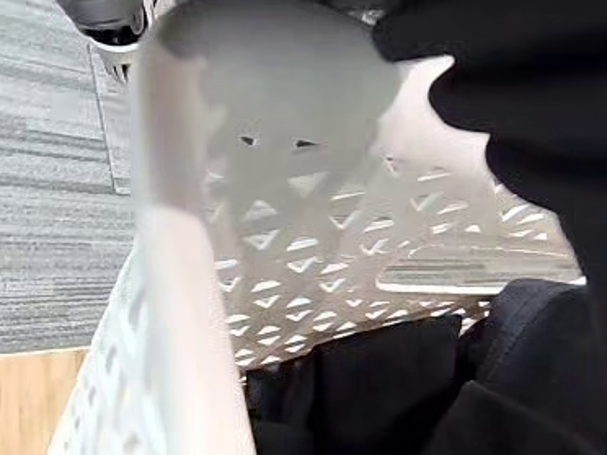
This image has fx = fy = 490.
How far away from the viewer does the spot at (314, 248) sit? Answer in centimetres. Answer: The camera is 16.1 centimetres from the spot at (314, 248).
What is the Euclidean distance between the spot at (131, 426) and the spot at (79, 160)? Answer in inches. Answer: It comes to 36.8 inches.
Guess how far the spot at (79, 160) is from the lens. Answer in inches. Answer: The spot at (79, 160) sits about 36.8 inches away.
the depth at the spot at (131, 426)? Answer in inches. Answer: Its depth is about 3.9 inches.
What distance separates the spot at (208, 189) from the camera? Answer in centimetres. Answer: Its depth is about 9.4 centimetres.
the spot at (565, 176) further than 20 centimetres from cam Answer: nope
